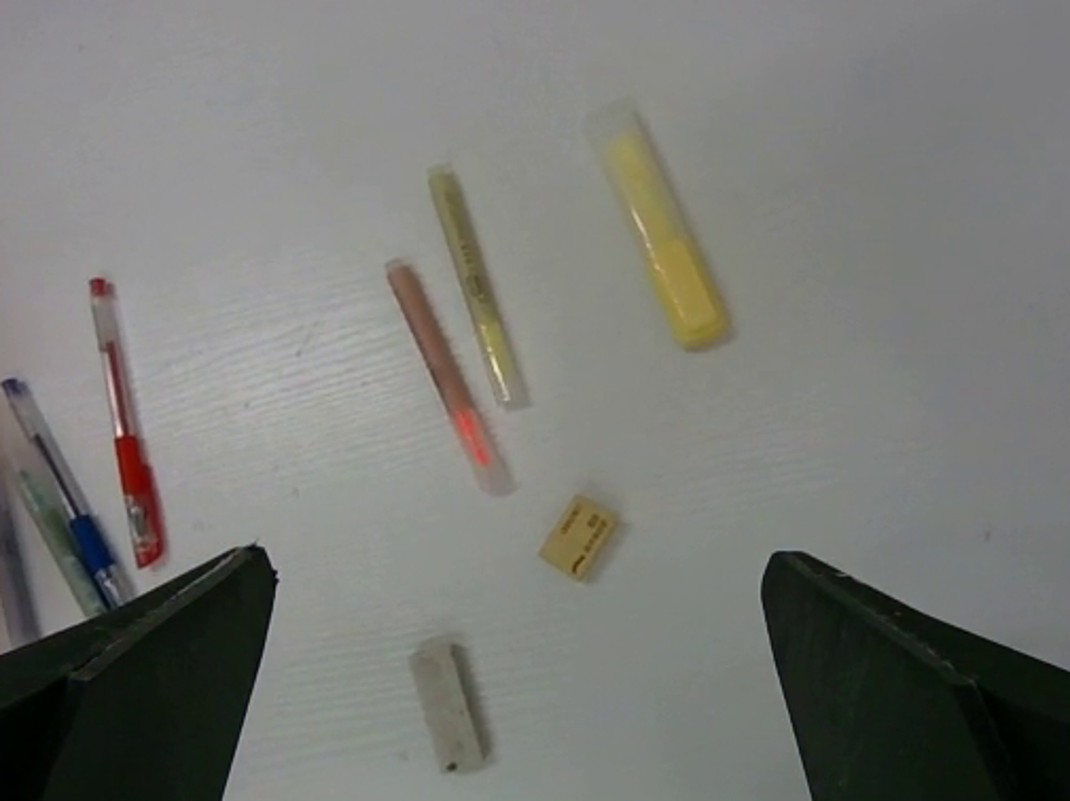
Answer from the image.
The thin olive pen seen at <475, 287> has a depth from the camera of 38 centimetres.
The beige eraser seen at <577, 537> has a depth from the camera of 36 centimetres.
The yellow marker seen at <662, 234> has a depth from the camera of 37 centimetres.
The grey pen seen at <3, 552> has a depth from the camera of 42 centimetres.
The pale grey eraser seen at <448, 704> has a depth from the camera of 37 centimetres.
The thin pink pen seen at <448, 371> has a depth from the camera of 38 centimetres.
